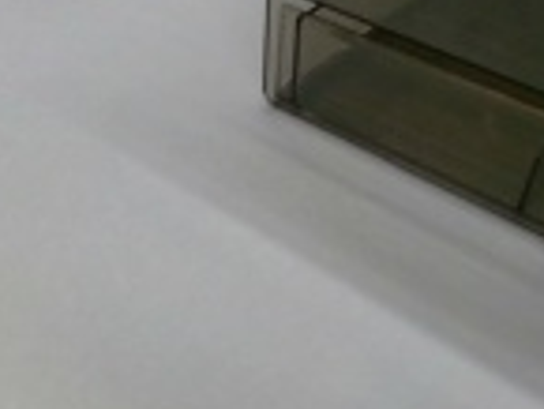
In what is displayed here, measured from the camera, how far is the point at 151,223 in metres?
0.211

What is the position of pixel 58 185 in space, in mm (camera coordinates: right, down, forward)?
(-59, -5, 220)

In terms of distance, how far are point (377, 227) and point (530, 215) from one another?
0.037 m

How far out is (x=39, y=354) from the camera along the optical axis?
0.583ft

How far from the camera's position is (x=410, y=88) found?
21.6 centimetres

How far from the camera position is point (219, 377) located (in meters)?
0.176

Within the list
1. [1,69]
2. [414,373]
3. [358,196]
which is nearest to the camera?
[414,373]

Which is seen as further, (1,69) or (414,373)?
(1,69)

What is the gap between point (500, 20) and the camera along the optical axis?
193 mm

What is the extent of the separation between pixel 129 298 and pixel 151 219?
27mm

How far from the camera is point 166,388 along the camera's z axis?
173 millimetres

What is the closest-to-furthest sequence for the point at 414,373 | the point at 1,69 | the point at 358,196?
1. the point at 414,373
2. the point at 358,196
3. the point at 1,69

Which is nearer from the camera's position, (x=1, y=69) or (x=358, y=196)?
(x=358, y=196)

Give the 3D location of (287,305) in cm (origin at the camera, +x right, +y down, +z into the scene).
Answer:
(0.3, 2.4, 19.3)

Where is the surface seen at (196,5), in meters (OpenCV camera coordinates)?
(-0.028, -0.070, 0.294)

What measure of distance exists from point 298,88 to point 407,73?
37mm

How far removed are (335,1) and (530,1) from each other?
0.051 meters

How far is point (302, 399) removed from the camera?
0.569 ft

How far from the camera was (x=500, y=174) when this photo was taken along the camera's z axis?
0.696 feet

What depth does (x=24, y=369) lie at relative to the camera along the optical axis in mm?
174

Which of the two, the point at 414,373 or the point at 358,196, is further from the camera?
the point at 358,196

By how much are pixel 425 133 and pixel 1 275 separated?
4.51 inches
